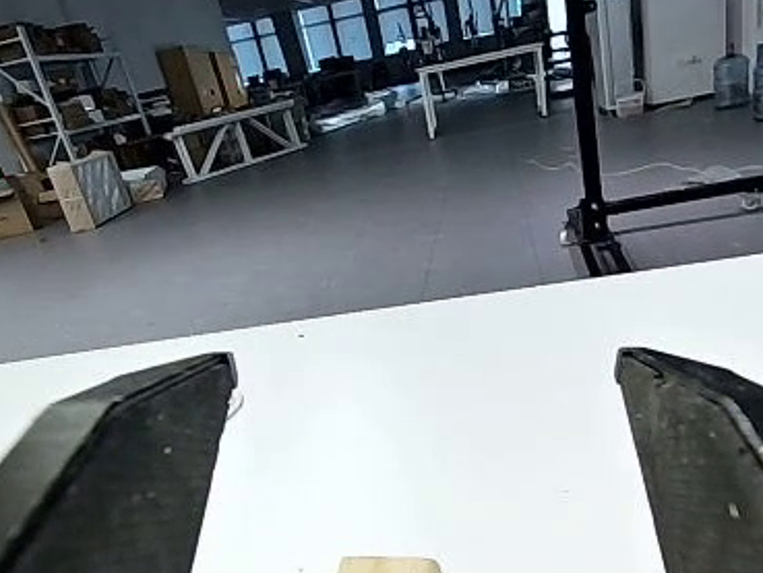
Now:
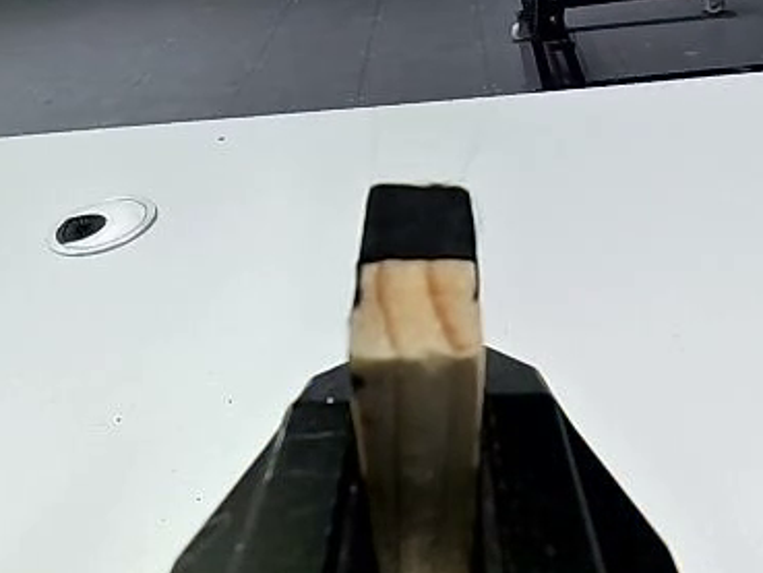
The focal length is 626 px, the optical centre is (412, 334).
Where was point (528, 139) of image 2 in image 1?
[575, 318]
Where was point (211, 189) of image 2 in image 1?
[293, 374]
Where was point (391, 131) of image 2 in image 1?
[451, 318]
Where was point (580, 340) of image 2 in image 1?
hidden
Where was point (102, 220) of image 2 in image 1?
hidden
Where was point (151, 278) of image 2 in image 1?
[238, 452]
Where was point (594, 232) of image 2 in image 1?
hidden
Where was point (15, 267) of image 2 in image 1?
hidden
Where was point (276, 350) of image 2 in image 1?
[349, 512]
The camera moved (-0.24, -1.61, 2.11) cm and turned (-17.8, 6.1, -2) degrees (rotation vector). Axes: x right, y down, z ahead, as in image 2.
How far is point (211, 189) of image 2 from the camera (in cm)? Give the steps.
In image 1: (293, 374)
Lens distortion: small
With the camera's turn undone = (293, 374) rotated by (17.8, -6.1, 2) degrees = (219, 169)
Shift in y = 169 - 189 = -20 px
Pixels from centre = 169 - 334 = -165 px
Depth = (focal length * move down - pixels from centre * move ahead) / shift = (626 * (-1.61) - (-165) * 2.11) / (-20) = (-1007.86 - (-348.15)) / (-20) = -659.71 / (-20) = 33.0 cm
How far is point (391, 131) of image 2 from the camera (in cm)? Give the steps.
In image 1: (451, 318)
Lens distortion: small
With the camera's turn undone = (451, 318) rotated by (17.8, -6.1, 2) degrees = (388, 115)
Shift in y = 115 - 131 = -16 px
Pixels from centre = 115 - 334 = -219 px
Depth = (focal length * move down - pixels from centre * move ahead) / shift = (626 * (-1.61) - (-219) * 2.11) / (-16) = (-1007.86 - (-462.09)) / (-16) = -545.77 / (-16) = 34.1 cm
